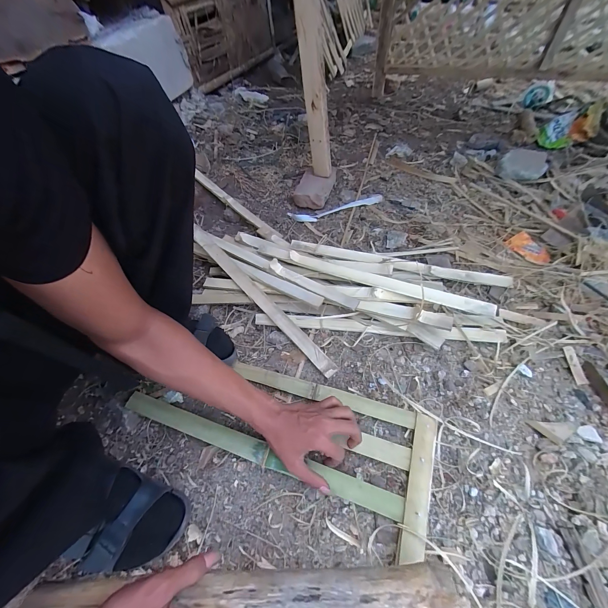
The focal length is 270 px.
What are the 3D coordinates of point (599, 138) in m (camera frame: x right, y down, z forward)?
(0.971, -0.545, 0.885)

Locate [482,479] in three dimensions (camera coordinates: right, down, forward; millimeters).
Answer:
(261, 257, 393)

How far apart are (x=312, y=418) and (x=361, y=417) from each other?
0.108 m

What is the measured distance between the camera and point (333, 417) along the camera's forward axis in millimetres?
400

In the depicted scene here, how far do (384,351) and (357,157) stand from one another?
2.450 feet

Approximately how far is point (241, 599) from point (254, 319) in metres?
0.401

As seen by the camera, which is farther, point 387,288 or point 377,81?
point 377,81

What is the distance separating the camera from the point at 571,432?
0.417 metres

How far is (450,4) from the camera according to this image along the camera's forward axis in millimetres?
1224

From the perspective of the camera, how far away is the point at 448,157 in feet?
3.079

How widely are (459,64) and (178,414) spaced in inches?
64.24

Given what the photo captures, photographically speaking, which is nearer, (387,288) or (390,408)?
(390,408)

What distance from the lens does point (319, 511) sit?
383mm

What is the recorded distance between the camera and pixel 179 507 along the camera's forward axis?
376 millimetres

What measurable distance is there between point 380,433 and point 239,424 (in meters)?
0.237

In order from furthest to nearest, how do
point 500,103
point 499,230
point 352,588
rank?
point 500,103
point 499,230
point 352,588

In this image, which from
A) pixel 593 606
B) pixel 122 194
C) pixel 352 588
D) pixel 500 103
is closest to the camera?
pixel 122 194

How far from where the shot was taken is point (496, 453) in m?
0.413

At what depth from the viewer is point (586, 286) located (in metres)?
0.535

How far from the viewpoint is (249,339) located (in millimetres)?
558

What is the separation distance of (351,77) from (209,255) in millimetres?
1347

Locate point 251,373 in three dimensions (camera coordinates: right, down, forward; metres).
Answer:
(-0.096, 0.127, 0.494)
